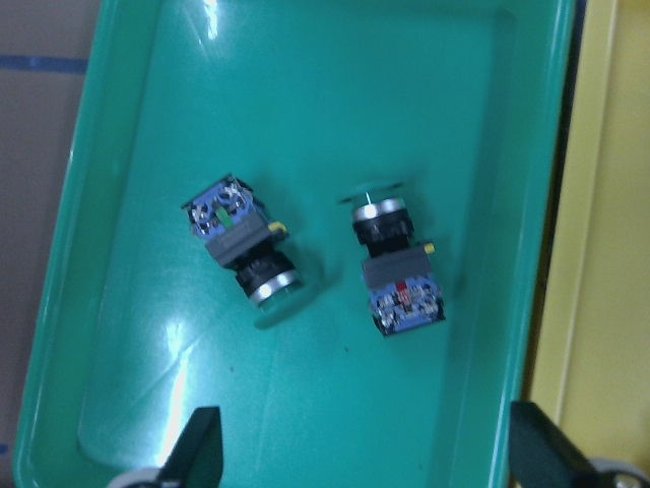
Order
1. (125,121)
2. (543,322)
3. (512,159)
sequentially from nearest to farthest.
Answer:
1. (543,322)
2. (512,159)
3. (125,121)

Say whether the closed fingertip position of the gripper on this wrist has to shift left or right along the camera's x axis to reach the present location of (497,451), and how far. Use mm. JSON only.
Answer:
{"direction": "right", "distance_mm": 69}

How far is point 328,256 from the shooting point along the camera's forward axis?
263 mm

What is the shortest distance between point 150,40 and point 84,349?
0.183 metres

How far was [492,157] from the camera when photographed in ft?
0.842

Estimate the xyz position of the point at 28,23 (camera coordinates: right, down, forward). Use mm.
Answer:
(-184, -136, 289)

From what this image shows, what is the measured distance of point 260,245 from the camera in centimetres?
23.8

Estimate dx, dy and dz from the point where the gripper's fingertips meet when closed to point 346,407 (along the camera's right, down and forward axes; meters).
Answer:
(-0.001, 0.031, 0.096)

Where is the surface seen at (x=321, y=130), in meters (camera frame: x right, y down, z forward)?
(-0.003, -0.064, 0.267)

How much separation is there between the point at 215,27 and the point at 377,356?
0.210m

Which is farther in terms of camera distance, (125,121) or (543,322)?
(125,121)

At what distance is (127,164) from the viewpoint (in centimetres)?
27.4

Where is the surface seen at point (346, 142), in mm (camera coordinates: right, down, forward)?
(11, -57, 265)

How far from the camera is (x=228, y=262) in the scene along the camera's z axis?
23.6 cm

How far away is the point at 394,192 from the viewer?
0.261m

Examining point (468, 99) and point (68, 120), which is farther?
point (68, 120)

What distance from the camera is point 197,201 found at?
23.9 centimetres

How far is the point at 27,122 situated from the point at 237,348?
7.38 inches

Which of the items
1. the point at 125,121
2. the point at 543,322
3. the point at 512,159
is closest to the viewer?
the point at 543,322

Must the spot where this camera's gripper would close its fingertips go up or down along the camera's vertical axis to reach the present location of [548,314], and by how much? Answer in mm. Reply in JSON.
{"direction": "up", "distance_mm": 25}

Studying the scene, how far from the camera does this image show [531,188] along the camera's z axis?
23.0cm

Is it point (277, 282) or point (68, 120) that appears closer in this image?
point (277, 282)

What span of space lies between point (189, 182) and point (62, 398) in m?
0.137

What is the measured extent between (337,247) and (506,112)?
118 mm

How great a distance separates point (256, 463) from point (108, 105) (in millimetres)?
214

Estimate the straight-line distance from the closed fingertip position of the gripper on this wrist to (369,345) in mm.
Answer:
98

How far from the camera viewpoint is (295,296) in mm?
263
